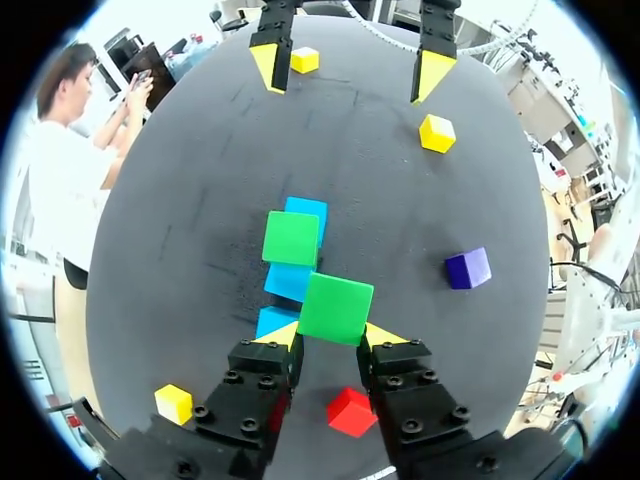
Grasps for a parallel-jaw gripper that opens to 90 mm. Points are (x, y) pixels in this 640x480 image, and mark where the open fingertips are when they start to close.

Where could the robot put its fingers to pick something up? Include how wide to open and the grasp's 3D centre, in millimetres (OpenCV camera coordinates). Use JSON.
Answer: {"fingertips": [[423, 115], [439, 164]], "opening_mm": 76, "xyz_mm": [117, -123, 200]}

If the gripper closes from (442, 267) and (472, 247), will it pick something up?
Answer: Yes

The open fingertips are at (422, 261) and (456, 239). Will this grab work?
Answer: No

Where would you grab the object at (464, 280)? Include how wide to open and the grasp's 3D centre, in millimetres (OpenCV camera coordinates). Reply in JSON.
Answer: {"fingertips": [[435, 245], [484, 288]], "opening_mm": 75, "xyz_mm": [126, 23, 171]}

